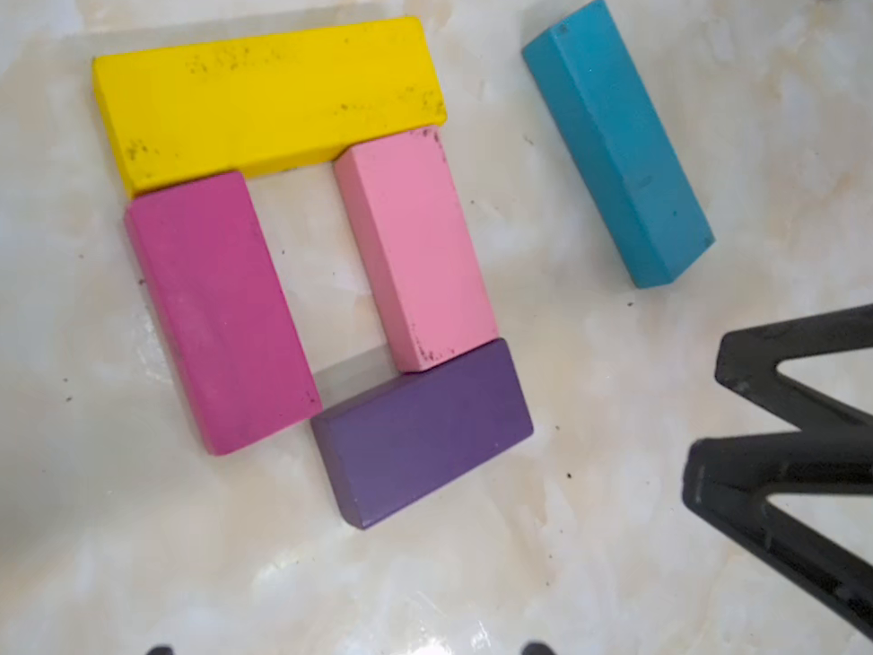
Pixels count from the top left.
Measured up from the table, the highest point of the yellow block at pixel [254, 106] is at 1.5 centimeters.
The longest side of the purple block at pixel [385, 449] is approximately 6.1 centimeters.
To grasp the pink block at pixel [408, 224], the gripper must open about 3.1 centimeters.
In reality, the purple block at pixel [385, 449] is 3.0 centimeters wide.
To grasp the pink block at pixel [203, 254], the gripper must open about 2.9 centimeters.
